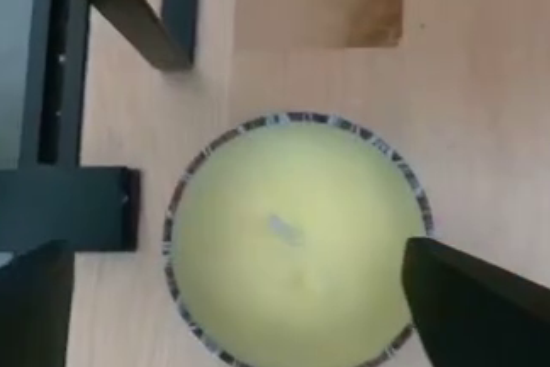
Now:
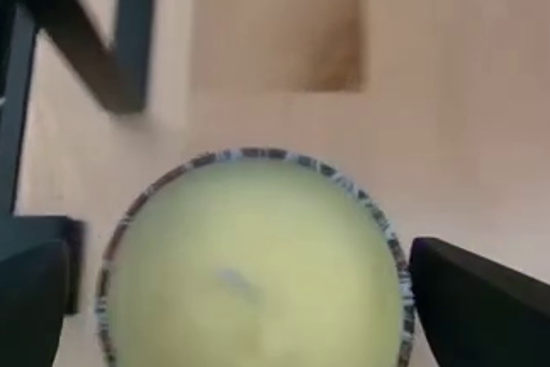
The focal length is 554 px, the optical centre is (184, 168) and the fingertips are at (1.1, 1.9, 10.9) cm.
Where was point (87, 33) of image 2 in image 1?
[138, 2]
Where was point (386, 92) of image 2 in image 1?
[422, 45]
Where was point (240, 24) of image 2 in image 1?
out of view
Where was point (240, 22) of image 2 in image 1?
out of view
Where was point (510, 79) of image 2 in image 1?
[547, 31]
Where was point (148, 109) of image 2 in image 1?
[196, 66]
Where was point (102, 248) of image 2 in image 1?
[165, 201]
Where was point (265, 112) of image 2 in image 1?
[307, 69]
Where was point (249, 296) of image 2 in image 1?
[296, 241]
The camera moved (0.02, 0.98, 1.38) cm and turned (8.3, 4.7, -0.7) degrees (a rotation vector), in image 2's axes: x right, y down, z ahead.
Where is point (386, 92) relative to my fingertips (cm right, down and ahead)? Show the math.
In image 1: (422, 45)
Lens distortion: small
Corrected for the turn = (422, 45) rotated by (-8.3, -4.7, 0.7) degrees = (367, 132)
Shift in y = 132 - 92 = 40 px
Pixels from centre = 132 - 168 = -36 px
Depth = (focal length * move down - pixels from centre * move ahead) / shift = (554 * 0.98 - (-36) * 1.38) / 40 = (542.92 - (-49.68)) / 40 = 592.6 / 40 = 14.8 cm
Right of the camera = (x - centre x) * depth / focal length = (386 - 184) * 14.8 / 554 = 5.4 cm
Down from the camera = (y - centre y) * depth / focal length = (92 - 168) * 14.8 / 554 = -2.0 cm
From the fingertips = (right, down, depth) - fingertips = (5.4, -2.0, 14.8) - (1.1, 1.9, 10.9) = (4.3, -3.9, 3.9) cm
Between the fingers? no
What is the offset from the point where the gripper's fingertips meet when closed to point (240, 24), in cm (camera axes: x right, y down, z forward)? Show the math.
In image 1: out of view, so can't triangulate
Estimated depth ≈ 15.2 cm
Right of the camera = (x - centre x) * depth / focal length = (240 - 184) * 15.2 / 554 = 1.5 cm
Down from the camera = (y - centre y) * depth / focal length = (24 - 168) * 15.2 / 554 = -4.0 cm
From the fingertips = (right, down, depth) - fingertips = (1.5, -4.0, 15.2) - (1.1, 1.9, 10.9) = (0.4, -5.9, 4.3) cm
Between the fingers? no
